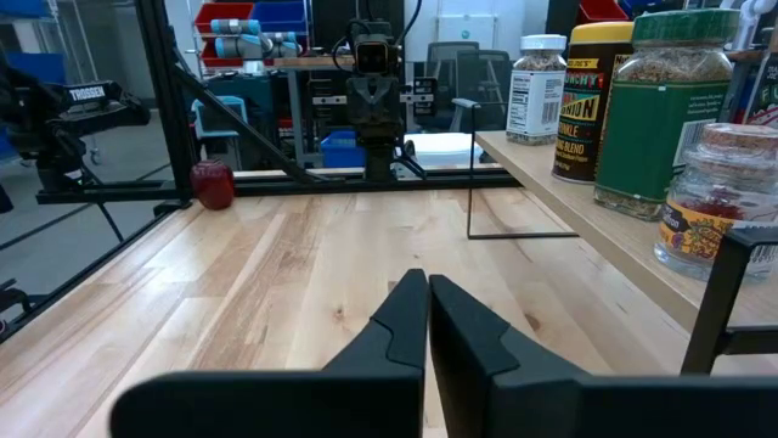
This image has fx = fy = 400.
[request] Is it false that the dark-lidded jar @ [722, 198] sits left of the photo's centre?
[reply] yes
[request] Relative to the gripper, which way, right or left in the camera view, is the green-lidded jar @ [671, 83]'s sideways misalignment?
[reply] right
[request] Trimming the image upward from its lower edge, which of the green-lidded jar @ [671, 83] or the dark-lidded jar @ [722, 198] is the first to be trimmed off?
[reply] the dark-lidded jar
